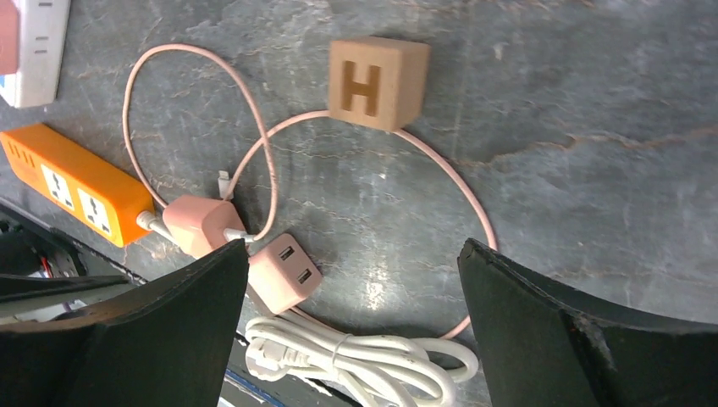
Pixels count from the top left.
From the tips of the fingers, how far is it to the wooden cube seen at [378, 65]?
70 mm.
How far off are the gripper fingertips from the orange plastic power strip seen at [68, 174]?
273 mm.
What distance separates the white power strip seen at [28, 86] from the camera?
278 mm.
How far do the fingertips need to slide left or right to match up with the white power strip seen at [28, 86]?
250 mm to the left.
